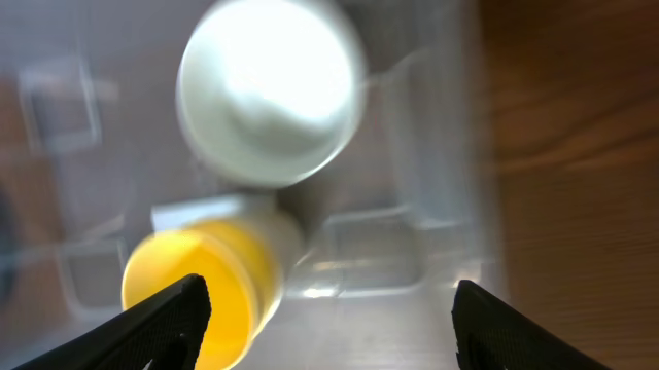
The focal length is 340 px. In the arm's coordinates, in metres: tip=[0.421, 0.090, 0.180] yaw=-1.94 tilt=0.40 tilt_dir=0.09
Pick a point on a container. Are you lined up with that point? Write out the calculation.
Container: at (392, 210)
Going straight down, the gripper lands at: (368, 210)
Error right in the image ≈ 0.020 m
Error up in the image ≈ 0.000 m
Image right, in the arm's axes = (cos(yaw), sin(yaw)) = (cos(-1.94), sin(-1.94)) = (-0.361, -0.933)
Image up, in the arm's axes = (-sin(yaw), cos(yaw)) = (0.933, -0.361)
Move = error right × image right + error up × image up = 0.020 × (-0.361, -0.933) + 0.000 × (0.933, -0.361) = (-0.007, -0.019) m
Goal = tip + move = (0.421, 0.090) + (-0.007, -0.019) = (0.414, 0.071) m
Distance to move = √((-0.007)² + (-0.019)²) = 0.02025 m
Lined up (within 0.02 m)? 0.02025 ≥ 0.02, so no
